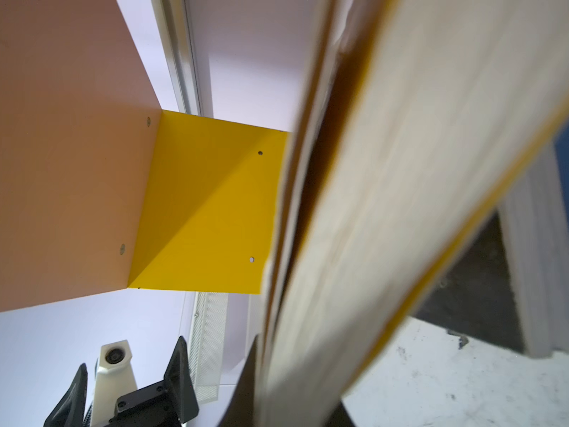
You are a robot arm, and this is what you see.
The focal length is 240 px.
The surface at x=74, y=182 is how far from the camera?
15.8 centimetres.
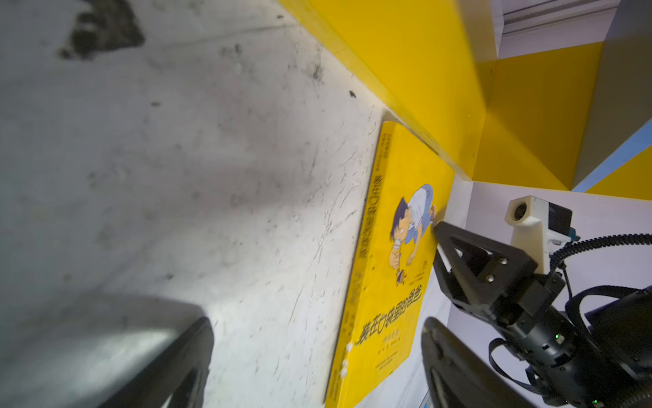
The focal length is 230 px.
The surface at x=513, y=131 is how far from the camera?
37.7 centimetres.
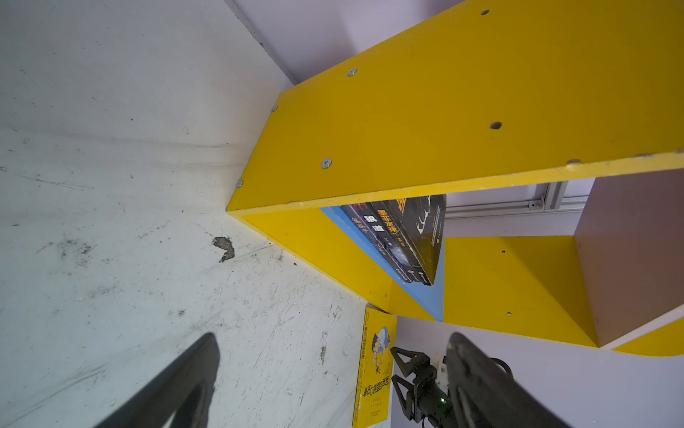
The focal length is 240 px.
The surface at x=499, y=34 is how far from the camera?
18.7 centimetres.
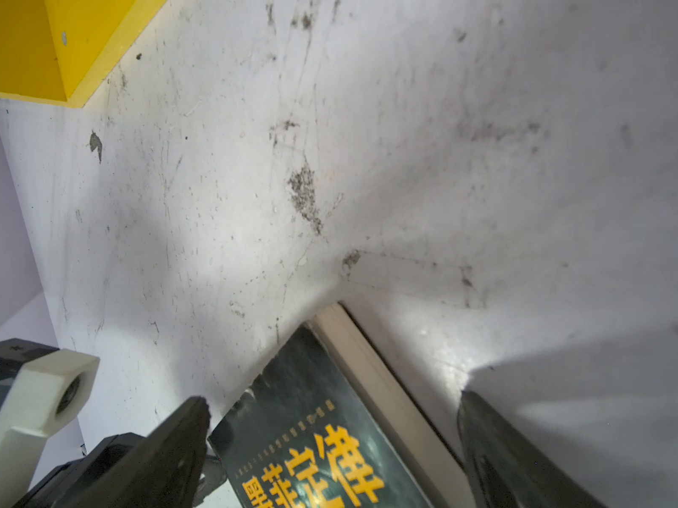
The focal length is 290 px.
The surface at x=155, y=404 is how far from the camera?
27.8 centimetres.
